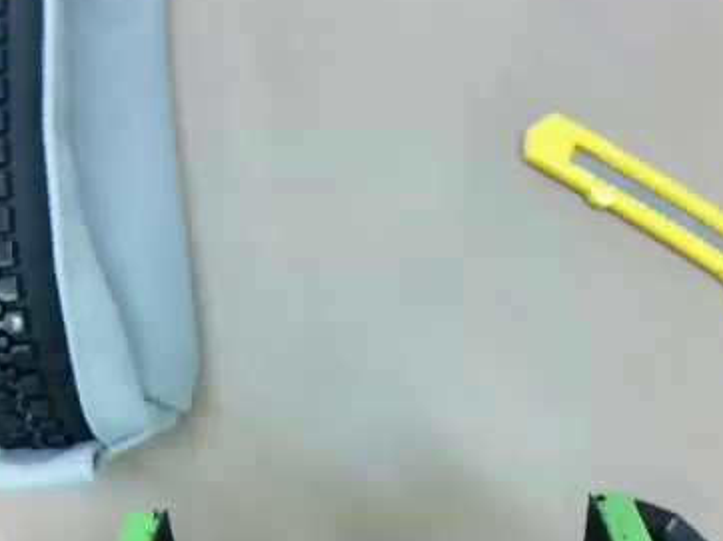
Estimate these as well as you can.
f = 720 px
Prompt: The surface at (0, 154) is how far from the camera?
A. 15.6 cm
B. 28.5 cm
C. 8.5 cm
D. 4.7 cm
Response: A.

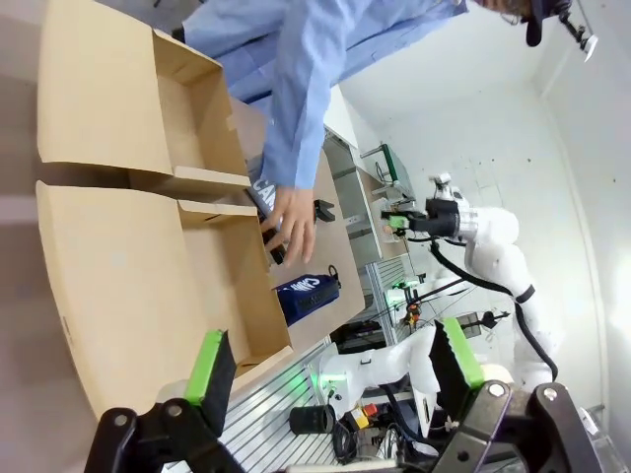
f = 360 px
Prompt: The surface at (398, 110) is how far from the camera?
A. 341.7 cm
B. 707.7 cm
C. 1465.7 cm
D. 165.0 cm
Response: A.

